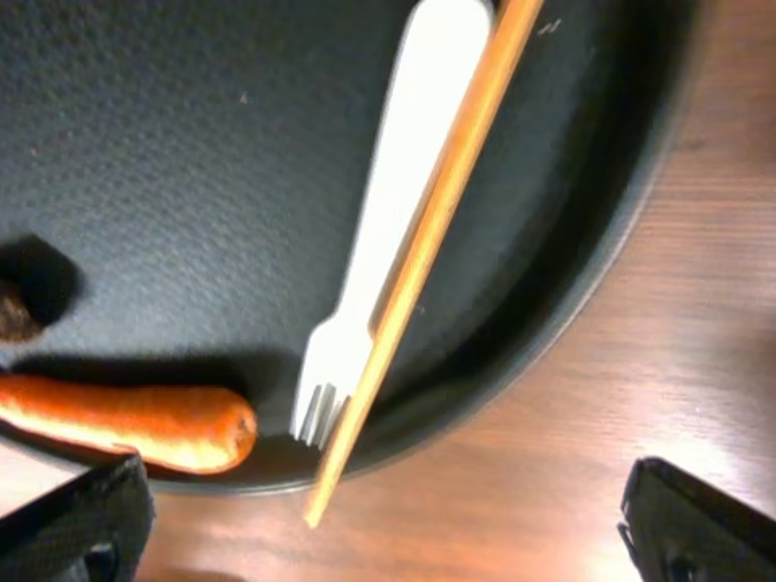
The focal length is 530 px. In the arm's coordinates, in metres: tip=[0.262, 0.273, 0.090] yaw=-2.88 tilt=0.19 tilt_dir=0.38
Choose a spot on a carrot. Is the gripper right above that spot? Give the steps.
Carrot: at (188, 425)
Spot straight below the gripper: (443, 277)
Gap right in the image ≈ -0.086 m
Gap up in the image ≈ -0.056 m
Image right, in the arm's axes = (cos(yaw), sin(yaw)) = (cos(-2.88), sin(-2.88)) = (-0.966, -0.259)
Image up, in the arm's axes = (-sin(yaw), cos(yaw)) = (0.259, -0.966)
Move = gap right × image right + gap up × image up = -0.086 × (-0.966, -0.259) + (-0.056) × (0.259, -0.966) = (0.069, 0.076) m
New position = tip + move = (0.262, 0.273) + (0.069, 0.076) = (0.331, 0.349) m
Length of the move = √(0.069² + 0.076²) = 0.103 m
Lined up (within 0.02 m)? 0.103 ≥ 0.02, so no
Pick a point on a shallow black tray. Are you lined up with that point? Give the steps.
Shallow black tray: at (126, 143)
Spot straight below the gripper: (443, 277)
Gap right in the image ≈ -0.109 m
Gap up in the image ≈ 0.039 m
Image right, in the arm's axes = (cos(yaw), sin(yaw)) = (cos(-2.88), sin(-2.88)) = (-0.966, -0.259)
Image up, in the arm's axes = (-sin(yaw), cos(yaw)) = (0.259, -0.966)
Move = gap right × image right + gap up × image up = -0.109 × (-0.966, -0.259) + 0.039 × (0.259, -0.966) = (0.115, -0.009) m
New position = tip + move = (0.262, 0.273) + (0.115, -0.009) = (0.377, 0.264) m
Length of the move = √(0.115² + (-0.009)²) = 0.115 m
Lined up (within 0.02 m)? 0.115 ≥ 0.02, so no
